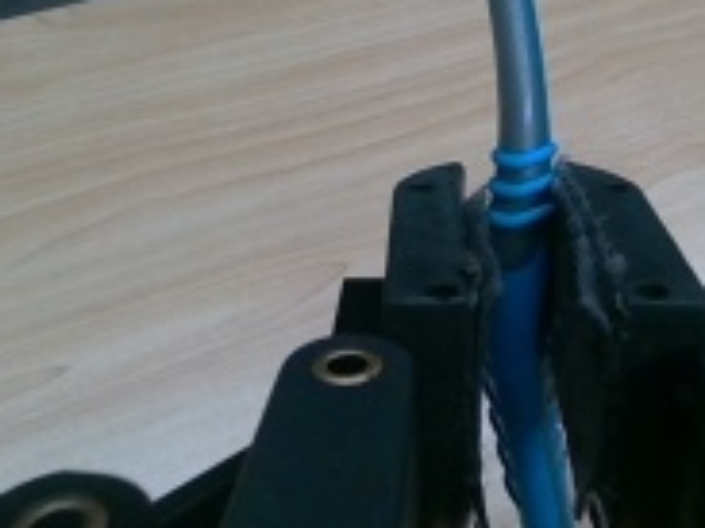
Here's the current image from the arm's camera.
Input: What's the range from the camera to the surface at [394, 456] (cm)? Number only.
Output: 6.3
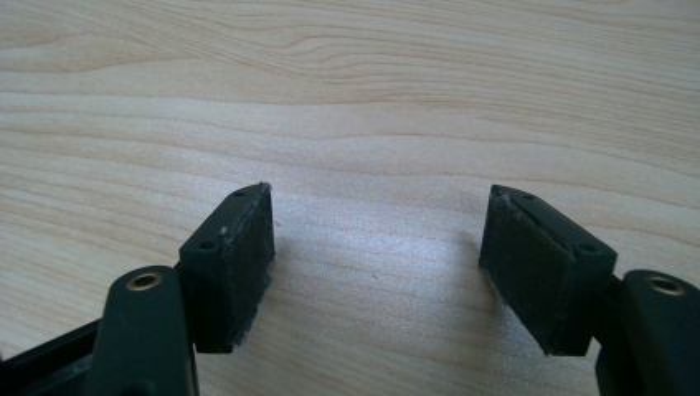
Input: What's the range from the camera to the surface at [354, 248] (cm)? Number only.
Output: 11.2
